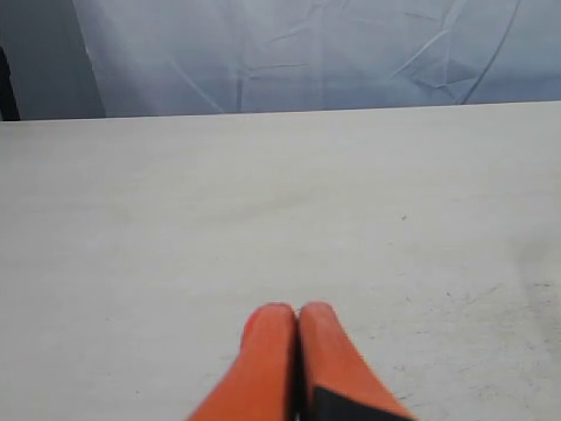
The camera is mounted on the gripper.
What is the distance between the camera and pixel [521, 163]?
1) 370 mm 2) 548 mm 3) 250 mm 4) 169 mm
2
Need depth of pixel [485, 4] from the camera.
1) 157 mm 2) 672 mm 3) 325 mm 4) 76 mm
2
what depth is pixel [429, 89] at
1) 432 mm 2) 737 mm 3) 2138 mm 4) 1255 mm
2
Next: pixel [495, 190] or pixel [287, 90], which is closer to the camera?
1) pixel [495, 190] 2) pixel [287, 90]
1
How far does pixel [393, 168] lie from the point of view of this shot?
1) 961 mm 2) 557 mm 3) 2862 mm 4) 1659 mm
2
Find the distance between pixel [393, 168] and pixel [495, 190].
1) 206 mm 2) 96 mm
2
Pixel [62, 238] is how far from the camera?
1) 756 mm 2) 492 mm 3) 209 mm 4) 320 mm
2
